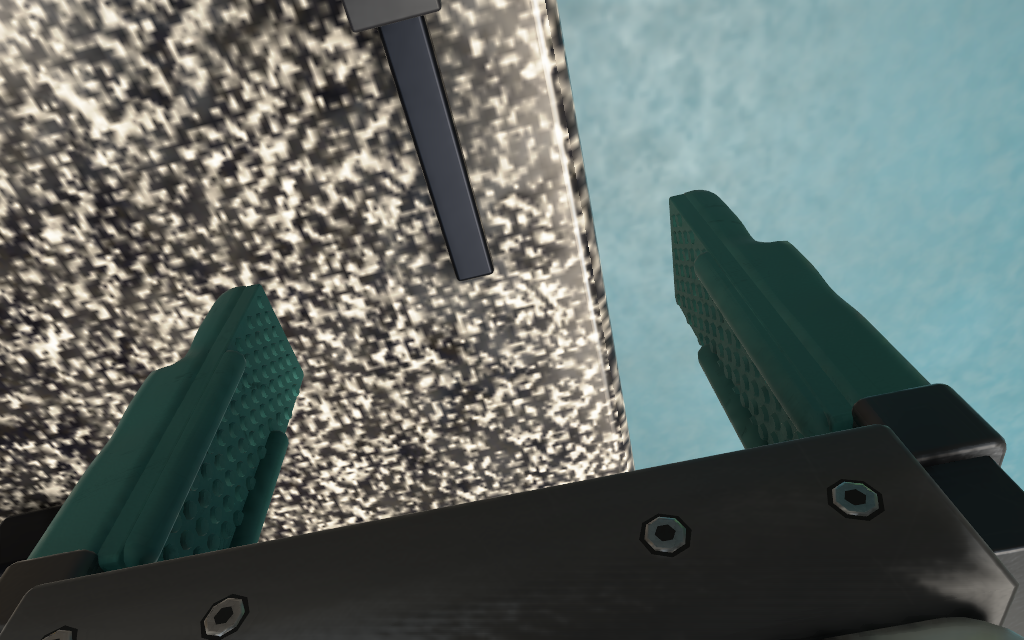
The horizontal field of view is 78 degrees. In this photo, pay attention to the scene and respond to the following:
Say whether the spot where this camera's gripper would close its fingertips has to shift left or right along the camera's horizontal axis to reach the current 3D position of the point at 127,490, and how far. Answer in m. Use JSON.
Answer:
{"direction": "left", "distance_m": 0.048}

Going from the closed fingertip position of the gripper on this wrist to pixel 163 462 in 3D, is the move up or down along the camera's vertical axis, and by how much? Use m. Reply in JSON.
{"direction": "down", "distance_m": 0.029}

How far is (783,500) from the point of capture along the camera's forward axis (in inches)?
2.38

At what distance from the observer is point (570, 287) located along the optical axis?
1.365ft

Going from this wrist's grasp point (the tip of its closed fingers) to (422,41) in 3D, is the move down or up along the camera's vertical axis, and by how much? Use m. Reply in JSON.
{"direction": "up", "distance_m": 0.131}

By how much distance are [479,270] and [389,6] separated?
0.499 feet

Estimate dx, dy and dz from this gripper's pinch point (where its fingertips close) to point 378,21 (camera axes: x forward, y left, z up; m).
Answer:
(0.145, 0.054, 0.133)

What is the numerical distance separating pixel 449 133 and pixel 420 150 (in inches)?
0.72

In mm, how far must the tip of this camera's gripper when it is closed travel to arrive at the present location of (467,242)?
227

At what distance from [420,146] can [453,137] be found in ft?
0.06

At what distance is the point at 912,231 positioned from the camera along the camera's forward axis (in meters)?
1.31

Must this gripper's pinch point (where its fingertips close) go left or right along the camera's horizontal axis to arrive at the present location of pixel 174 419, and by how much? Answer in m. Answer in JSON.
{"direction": "left", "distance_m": 0.049}

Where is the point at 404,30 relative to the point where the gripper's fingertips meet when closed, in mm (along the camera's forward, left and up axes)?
(159, 44, 135)

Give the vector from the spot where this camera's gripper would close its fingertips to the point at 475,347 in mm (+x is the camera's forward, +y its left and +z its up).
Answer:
(283, 16, -26)

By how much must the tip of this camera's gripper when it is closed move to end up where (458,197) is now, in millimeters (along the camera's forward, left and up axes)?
(208, 21, 62)

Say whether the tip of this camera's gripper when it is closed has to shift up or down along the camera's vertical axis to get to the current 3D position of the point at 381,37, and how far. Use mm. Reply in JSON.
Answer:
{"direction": "up", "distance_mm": 132}

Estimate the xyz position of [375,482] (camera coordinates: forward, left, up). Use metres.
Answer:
(0.500, 0.107, -0.128)

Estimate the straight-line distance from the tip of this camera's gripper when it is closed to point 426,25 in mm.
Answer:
214

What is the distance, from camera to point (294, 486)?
49.6 cm

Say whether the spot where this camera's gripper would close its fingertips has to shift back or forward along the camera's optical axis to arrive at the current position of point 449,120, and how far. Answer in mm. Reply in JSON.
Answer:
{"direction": "forward", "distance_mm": 184}
